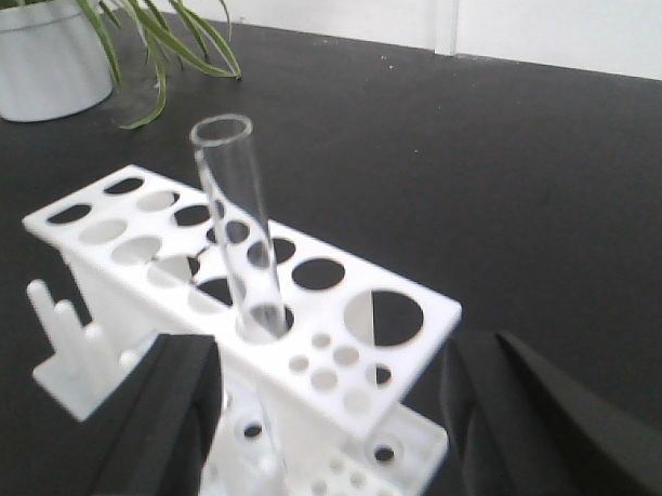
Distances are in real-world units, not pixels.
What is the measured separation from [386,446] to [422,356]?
80 mm

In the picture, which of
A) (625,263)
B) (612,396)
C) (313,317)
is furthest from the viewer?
(625,263)

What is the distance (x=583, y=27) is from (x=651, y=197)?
0.29 metres

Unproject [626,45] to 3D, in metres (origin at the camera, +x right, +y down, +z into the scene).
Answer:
(0.333, -0.229, 0.602)

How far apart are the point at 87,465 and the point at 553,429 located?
6.8 cm

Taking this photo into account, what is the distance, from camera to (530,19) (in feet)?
2.13

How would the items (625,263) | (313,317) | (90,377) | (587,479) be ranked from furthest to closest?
(625,263)
(90,377)
(313,317)
(587,479)

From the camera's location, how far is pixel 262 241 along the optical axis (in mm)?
182

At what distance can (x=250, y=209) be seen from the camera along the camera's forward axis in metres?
0.17

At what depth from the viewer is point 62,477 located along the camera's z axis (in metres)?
0.07

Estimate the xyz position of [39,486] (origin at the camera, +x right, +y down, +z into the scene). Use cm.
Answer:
(-3.7, 3.0, 7.0)

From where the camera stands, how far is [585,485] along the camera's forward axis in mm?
73

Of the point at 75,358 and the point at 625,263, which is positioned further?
the point at 625,263

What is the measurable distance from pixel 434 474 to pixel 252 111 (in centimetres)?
47.1

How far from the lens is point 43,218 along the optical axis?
11.38 inches

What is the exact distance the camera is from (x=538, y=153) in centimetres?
49.2

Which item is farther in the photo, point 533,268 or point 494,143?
point 494,143

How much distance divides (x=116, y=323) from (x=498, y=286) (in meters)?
0.24

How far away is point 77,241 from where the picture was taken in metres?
0.27

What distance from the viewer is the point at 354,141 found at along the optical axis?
21.35 inches

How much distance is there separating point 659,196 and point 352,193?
0.24 m

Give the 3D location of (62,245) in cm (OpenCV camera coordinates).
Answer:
(-13.4, -0.1, 26.8)

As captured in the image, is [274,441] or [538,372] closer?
[538,372]
